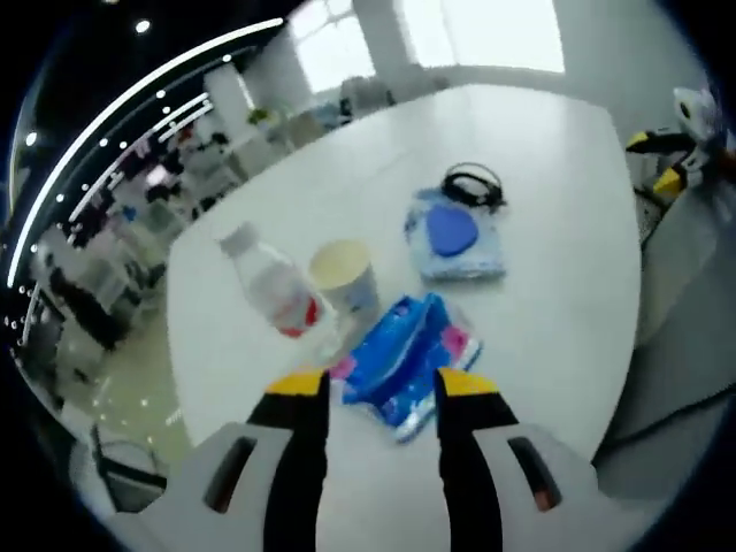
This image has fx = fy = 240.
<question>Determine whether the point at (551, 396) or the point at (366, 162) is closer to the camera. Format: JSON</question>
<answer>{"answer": "point at (551, 396)"}</answer>
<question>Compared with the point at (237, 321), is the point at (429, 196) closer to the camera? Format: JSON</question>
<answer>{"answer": false}</answer>
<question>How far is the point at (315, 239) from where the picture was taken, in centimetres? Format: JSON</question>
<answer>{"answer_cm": 42.0}</answer>
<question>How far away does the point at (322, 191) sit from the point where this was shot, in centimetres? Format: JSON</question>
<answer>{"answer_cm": 55.2}</answer>
